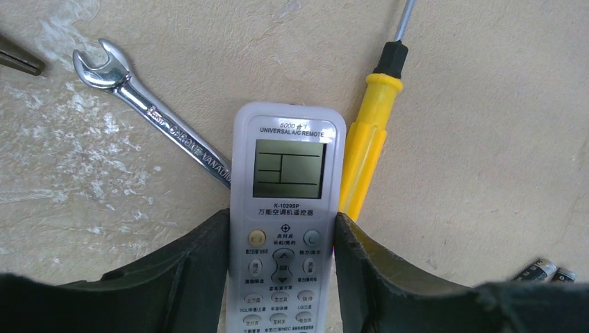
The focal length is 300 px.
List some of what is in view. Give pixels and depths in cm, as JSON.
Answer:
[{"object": "yellow-handled screwdriver", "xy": [364, 153], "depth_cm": 14.9}, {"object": "silver wrench", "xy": [153, 115], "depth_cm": 13.6}, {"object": "white remote control", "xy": [288, 208], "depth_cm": 12.3}]

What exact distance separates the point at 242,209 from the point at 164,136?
5.6 centimetres

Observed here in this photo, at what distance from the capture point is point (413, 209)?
180mm

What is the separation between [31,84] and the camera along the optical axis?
0.124m

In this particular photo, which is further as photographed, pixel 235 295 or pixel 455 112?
pixel 455 112

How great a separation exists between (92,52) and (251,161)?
8.6cm

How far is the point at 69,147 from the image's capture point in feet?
0.430

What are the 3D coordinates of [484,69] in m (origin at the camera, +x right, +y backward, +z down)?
(0.111, -0.177, -0.060)

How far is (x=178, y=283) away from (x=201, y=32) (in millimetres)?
112

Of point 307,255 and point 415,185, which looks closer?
point 307,255

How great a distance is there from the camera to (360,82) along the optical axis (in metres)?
0.159

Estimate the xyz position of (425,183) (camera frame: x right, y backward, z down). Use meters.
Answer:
(0.076, -0.179, 0.009)

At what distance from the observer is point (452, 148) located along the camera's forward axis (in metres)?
0.180

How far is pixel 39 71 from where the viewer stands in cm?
12.1

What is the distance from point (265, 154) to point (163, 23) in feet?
0.258

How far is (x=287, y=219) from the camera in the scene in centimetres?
12.4

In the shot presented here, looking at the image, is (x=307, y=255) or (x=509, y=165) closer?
(x=307, y=255)

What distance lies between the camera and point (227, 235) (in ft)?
0.402
